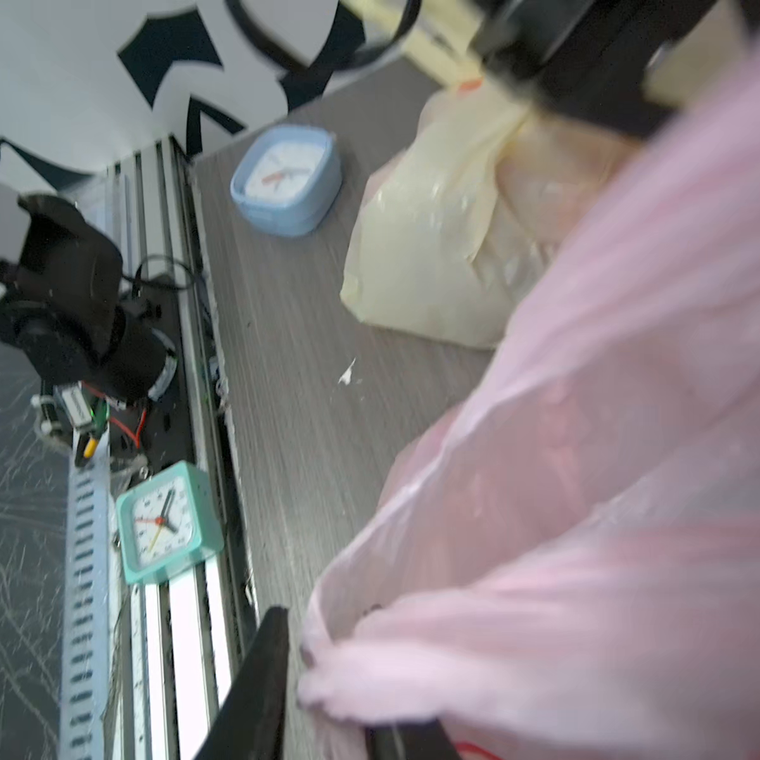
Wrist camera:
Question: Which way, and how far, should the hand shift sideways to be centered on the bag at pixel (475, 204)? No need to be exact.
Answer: Right: 0.07m.

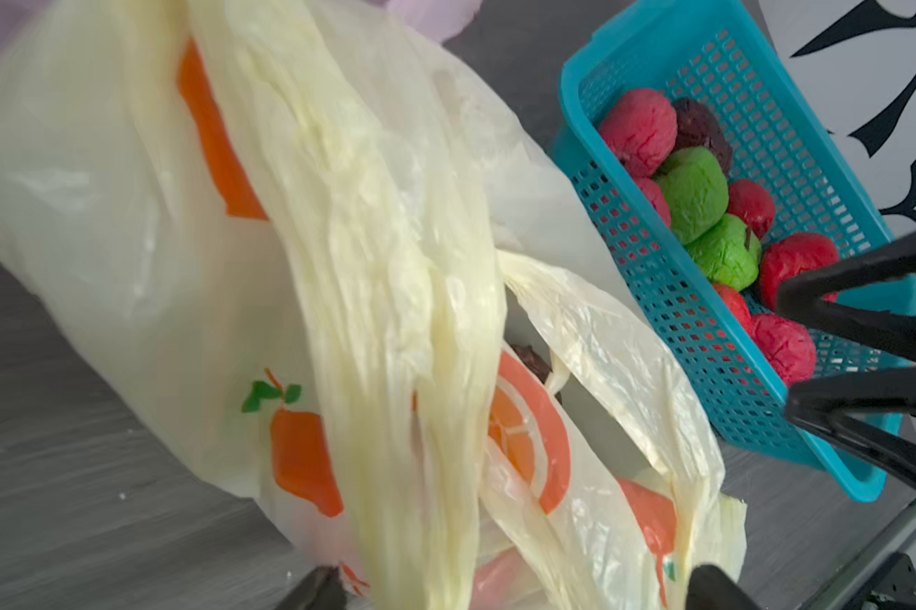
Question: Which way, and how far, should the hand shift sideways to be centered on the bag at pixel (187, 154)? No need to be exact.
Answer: Left: 0.06m.

